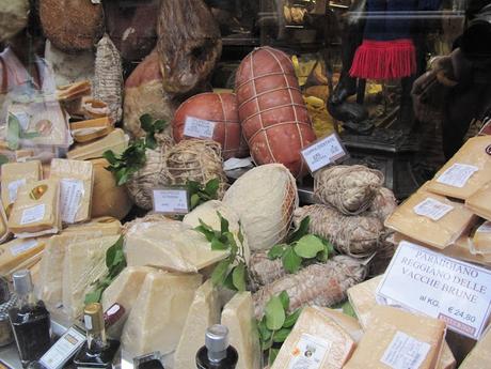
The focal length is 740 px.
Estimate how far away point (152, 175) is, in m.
1.850
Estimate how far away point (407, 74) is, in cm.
180.6
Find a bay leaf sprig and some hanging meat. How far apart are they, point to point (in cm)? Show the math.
Bay leaf sprig: pixel (233, 261), depth ≈ 143.6 cm
Hanging meat: pixel (273, 109), depth ≈ 185.5 cm
Difference across the image ≈ 35.2 cm
Depth difference = 185.5 − 143.6 = 41.9 cm
Straight-line distance = √(difference across the image² + depth difference²) = √(35.2² + 41.9²) = 54.7 cm
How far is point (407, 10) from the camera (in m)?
1.776
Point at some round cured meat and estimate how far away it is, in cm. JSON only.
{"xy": [212, 122], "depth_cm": 197.1}
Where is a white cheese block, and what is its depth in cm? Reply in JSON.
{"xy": [170, 247], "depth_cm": 138.2}
